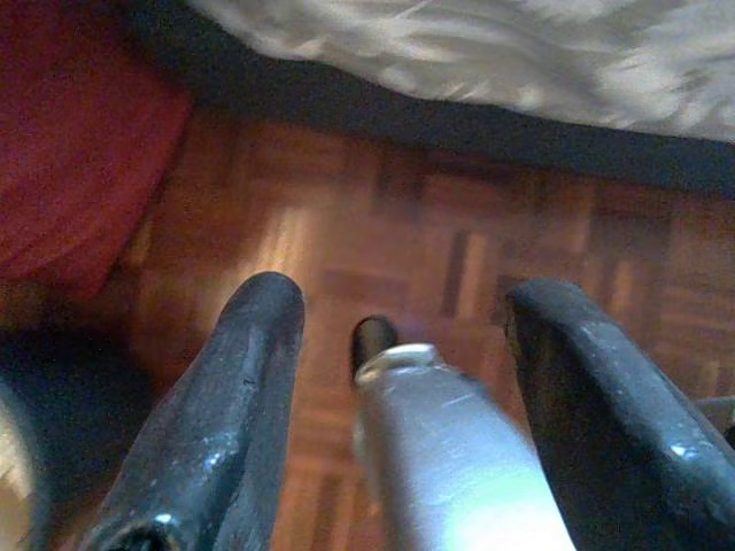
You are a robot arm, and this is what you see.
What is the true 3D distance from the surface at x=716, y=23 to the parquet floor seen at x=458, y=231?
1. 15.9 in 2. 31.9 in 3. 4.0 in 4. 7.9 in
1. 15.9 in
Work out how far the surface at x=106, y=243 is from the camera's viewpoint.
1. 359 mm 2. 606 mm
2. 606 mm
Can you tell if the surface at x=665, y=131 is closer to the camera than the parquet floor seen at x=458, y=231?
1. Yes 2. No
1. Yes
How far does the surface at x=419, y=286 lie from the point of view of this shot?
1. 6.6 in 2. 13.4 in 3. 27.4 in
3. 27.4 in
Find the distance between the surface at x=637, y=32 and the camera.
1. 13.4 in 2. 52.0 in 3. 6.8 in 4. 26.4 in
1. 13.4 in
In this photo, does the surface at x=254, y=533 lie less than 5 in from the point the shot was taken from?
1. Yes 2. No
1. Yes
